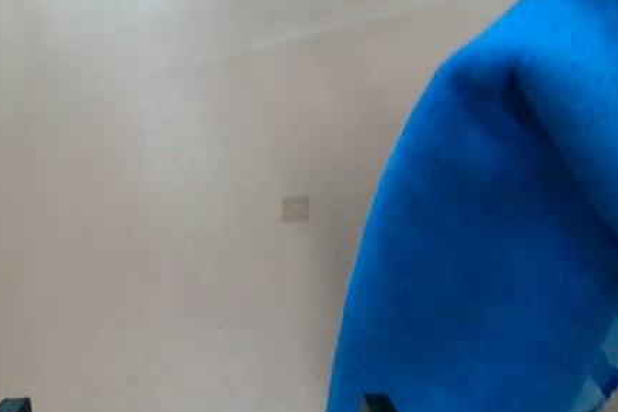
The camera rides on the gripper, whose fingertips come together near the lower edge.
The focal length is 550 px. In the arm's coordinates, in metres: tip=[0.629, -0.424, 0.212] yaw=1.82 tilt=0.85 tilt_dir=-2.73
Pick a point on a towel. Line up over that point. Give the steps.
Towel: at (516, 248)
Where the gripper would land: below the picture
Gap right in the picture ~ 0.089 m
Gap up in the picture ~ 0.013 m
Picture right, in the arm's axes = (cos(yaw), sin(yaw)) = (cos(1.82), sin(1.82)) = (-0.247, 0.969)
Picture up, in the arm's axes = (-sin(yaw), cos(yaw)) = (-0.969, -0.247)
Move = gap right * picture right + gap up * picture up = 0.089 * (-0.247, 0.969) + 0.013 * (-0.969, -0.247) = (-0.035, 0.083) m
Goal = tip + move = (0.629, -0.424) + (-0.035, 0.083) = (0.594, -0.341) m
Length of the move = sqrt((-0.035)**2 + 0.083**2) = 0.090 m
Already lined up (within 0.02 m)? 0.090 >= 0.02, so no
